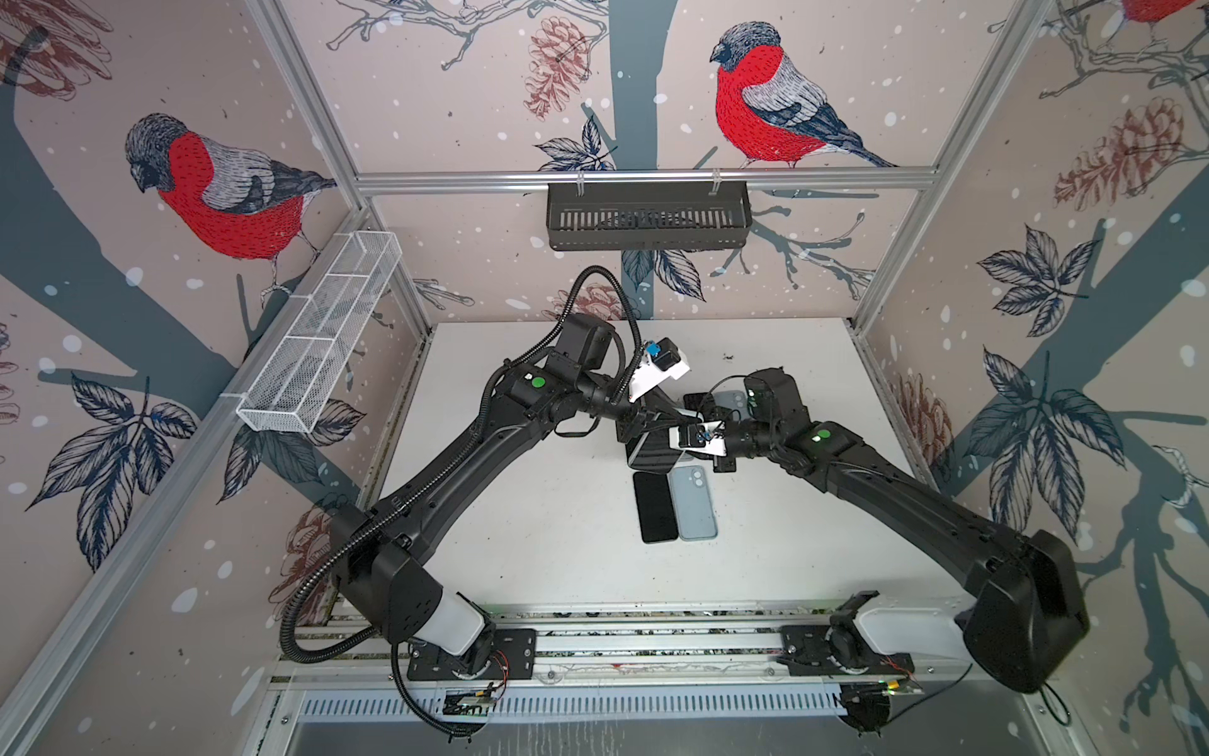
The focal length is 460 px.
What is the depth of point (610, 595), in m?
0.81
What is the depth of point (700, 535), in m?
0.87
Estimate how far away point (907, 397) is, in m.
1.09
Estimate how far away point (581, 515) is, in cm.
90.5
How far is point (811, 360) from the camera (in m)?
1.18
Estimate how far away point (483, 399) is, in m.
0.52
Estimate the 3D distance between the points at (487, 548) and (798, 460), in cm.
60.7
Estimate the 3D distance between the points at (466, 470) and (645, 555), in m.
0.51
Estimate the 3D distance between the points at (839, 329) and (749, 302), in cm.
25.9
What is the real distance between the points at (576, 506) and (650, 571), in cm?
18.5
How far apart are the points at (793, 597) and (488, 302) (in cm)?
98.3
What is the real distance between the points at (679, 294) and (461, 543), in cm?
79.5
